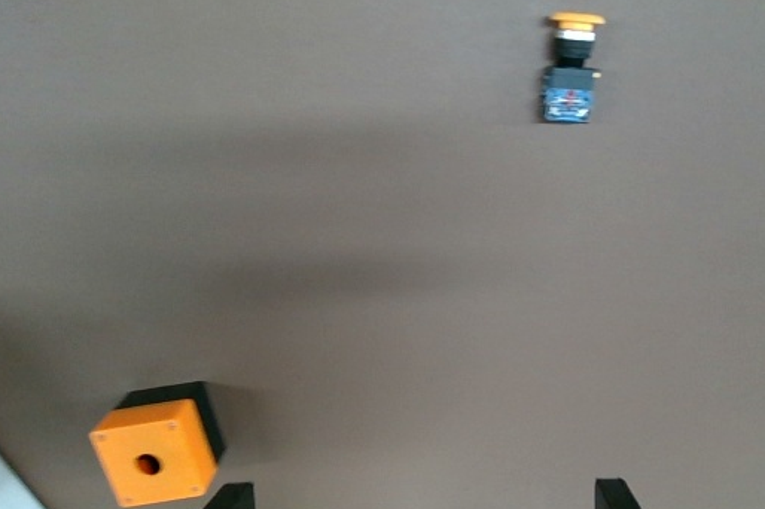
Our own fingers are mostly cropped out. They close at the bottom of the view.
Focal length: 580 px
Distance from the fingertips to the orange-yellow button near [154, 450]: 40.3 cm.
